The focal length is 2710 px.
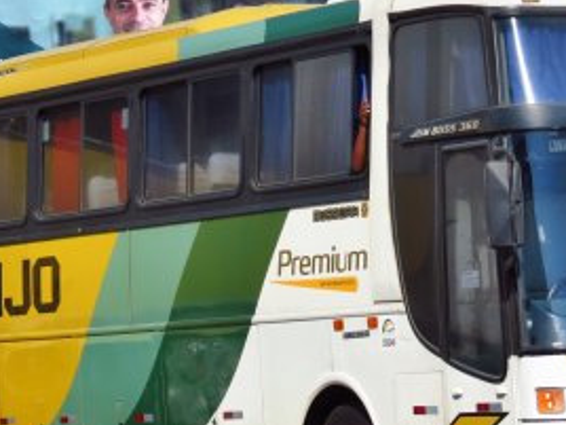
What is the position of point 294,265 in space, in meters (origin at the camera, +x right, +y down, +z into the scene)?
(0.08, 0.34, 17.62)

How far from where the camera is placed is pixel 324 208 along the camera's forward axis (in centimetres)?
1725

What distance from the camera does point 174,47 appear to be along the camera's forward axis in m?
19.3

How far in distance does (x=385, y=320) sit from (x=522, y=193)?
1.60 metres

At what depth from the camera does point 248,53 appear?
18.3 meters

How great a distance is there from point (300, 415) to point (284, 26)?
8.39 ft

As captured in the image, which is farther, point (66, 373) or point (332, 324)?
point (66, 373)

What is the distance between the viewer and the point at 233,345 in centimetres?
1845

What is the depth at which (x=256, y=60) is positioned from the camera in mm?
18171

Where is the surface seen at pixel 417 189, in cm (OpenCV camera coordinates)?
(81, -14, 1629)

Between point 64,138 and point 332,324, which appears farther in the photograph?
point 64,138

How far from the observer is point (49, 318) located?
20851 millimetres

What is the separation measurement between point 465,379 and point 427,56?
6.62ft

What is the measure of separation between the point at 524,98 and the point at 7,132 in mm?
6924

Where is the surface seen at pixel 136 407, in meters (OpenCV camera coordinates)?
(-1.07, 1.42, 19.75)

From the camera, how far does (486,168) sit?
15.5m

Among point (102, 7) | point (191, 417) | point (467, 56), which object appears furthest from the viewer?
point (102, 7)

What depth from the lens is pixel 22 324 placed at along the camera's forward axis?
2120 centimetres

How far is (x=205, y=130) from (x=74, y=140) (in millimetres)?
2079

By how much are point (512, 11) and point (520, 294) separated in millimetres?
1718

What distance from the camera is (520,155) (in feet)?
50.8

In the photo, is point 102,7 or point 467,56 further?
point 102,7

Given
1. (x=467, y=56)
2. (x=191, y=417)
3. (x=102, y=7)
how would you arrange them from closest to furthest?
(x=467, y=56), (x=191, y=417), (x=102, y=7)
